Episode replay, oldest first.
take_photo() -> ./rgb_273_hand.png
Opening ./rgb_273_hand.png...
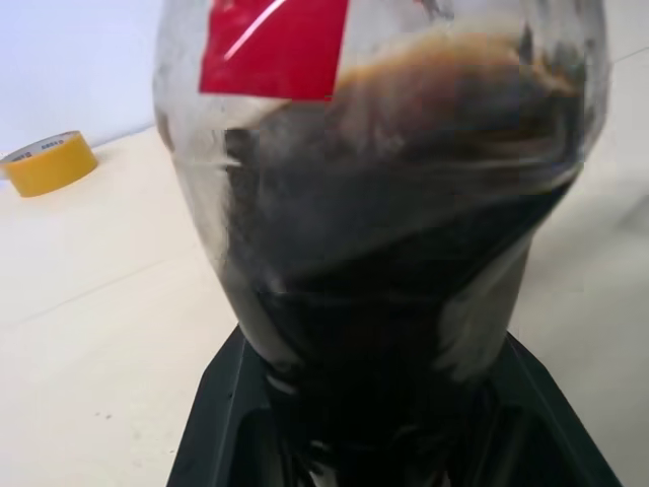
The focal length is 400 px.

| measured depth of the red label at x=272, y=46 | 8.4 cm |
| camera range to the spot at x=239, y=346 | 7.4 cm |
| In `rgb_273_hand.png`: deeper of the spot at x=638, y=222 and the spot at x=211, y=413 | the spot at x=638, y=222 |
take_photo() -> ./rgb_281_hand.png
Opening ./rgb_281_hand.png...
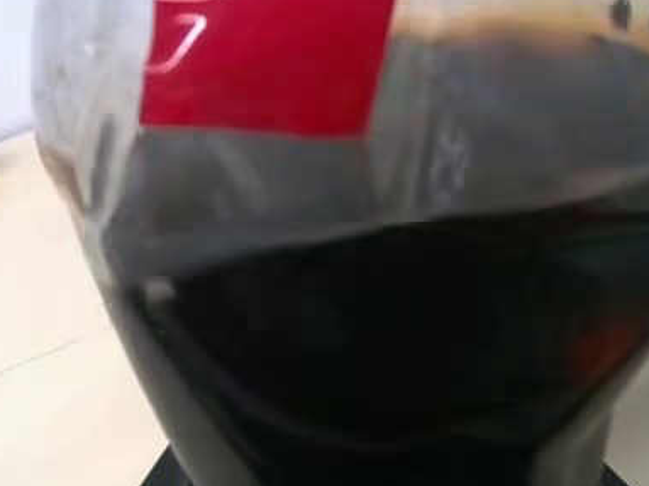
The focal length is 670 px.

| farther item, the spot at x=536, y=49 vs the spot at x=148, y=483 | the spot at x=536, y=49 |
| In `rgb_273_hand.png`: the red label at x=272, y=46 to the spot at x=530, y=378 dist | 8.3 cm |
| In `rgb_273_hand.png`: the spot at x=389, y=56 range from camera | 6.2 cm |
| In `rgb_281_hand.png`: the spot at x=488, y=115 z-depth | 10.4 cm |
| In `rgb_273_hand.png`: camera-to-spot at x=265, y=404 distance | 6.4 cm |
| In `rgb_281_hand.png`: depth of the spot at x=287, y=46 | 9.3 cm |
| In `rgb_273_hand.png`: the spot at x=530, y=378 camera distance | 6.9 cm |
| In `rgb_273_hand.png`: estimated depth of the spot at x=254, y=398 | 6.4 cm |
